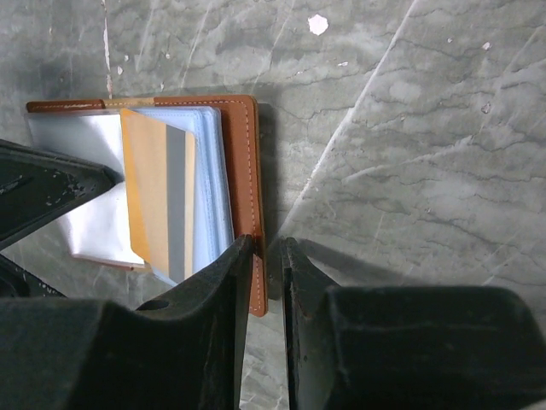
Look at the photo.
[request] Measured from the camera, is the spot at pixel (246,266) farther than the spot at pixel (34,166)? Write 1 for yes and 0 for no.
[reply] 0
[request] distance from the spot at pixel (409,235) to the spot at pixel (250,166) in centimetres?
[reply] 7.0cm.
[request] Tell me if the spot at pixel (409,235) is nearer to the camera than 5.2cm. Write 1 for yes and 0 for no.
[reply] 0
[request] Is the spot at pixel (160,222) further away from the camera than the spot at pixel (281,39)? Write 1 for yes and 0 for no.
[reply] 1
[request] Is the camera closer to the spot at pixel (374,79) than to the spot at pixel (250,166)? Write 1 for yes and 0 for no.
[reply] 1
[request] How far off is the spot at pixel (281,39) from the spot at pixel (374,79) in centimetres?
[reply] 4.0cm.
